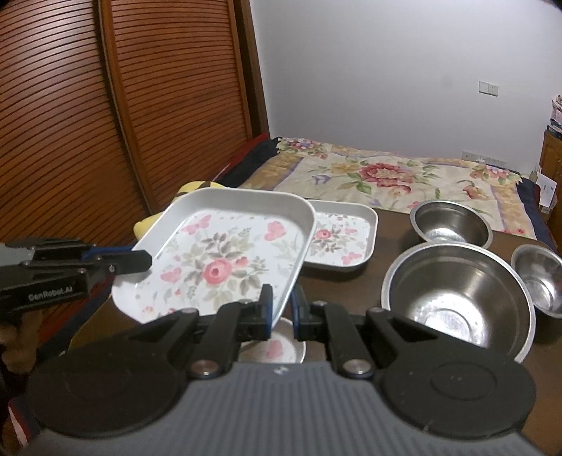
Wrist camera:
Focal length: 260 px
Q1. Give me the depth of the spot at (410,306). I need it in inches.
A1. 10.0in

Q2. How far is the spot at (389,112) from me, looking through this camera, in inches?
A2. 72.1in

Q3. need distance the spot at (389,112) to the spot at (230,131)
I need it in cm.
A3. 135.6cm

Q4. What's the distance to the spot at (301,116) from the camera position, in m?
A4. 2.219m

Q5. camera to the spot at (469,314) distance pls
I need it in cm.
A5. 23.3cm

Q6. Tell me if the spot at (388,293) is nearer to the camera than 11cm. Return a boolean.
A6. False

